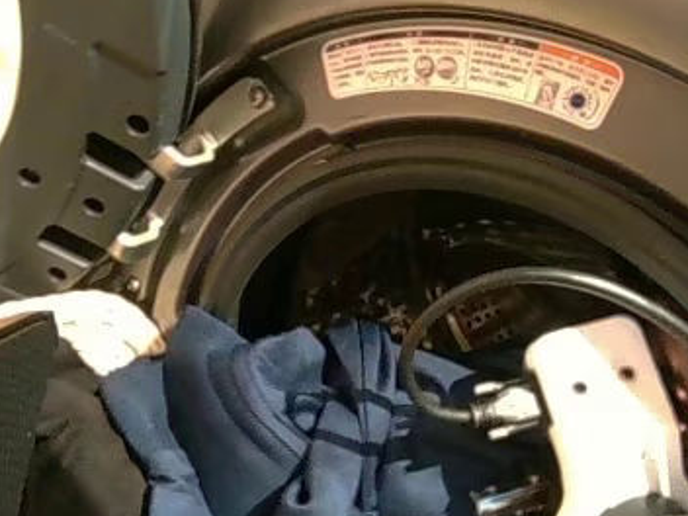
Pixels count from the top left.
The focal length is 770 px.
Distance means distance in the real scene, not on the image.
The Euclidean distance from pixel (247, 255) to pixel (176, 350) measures 5.7 cm.
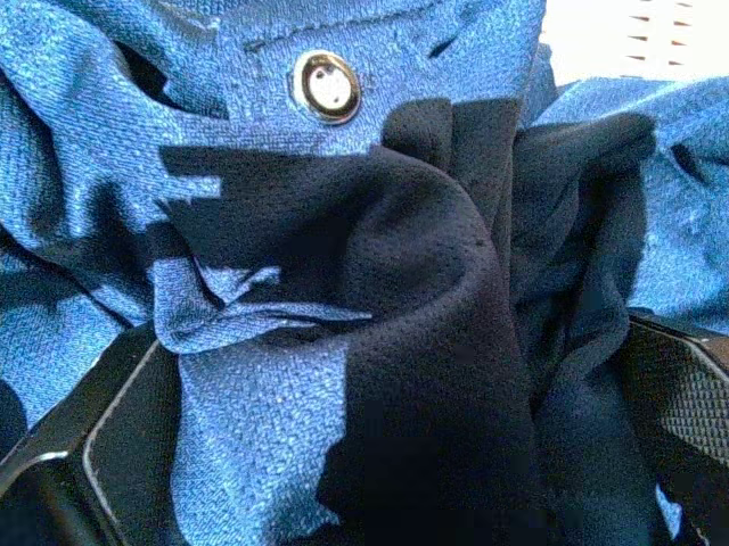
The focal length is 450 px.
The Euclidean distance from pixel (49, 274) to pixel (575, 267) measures 11.1 cm.
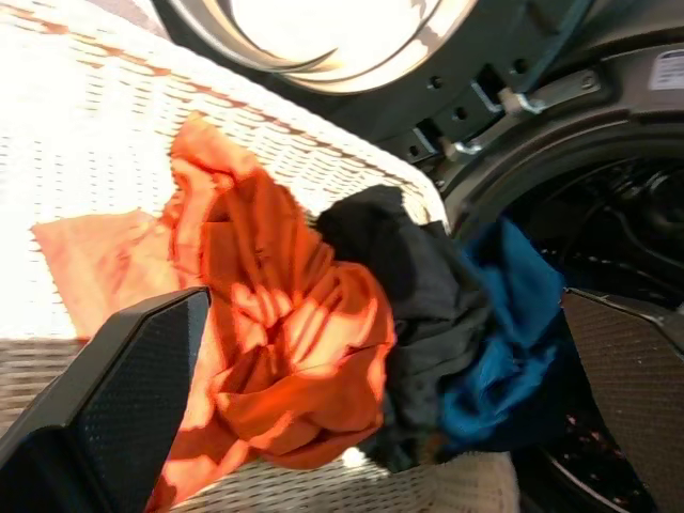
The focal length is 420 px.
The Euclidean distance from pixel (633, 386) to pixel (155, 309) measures 10.0 cm.
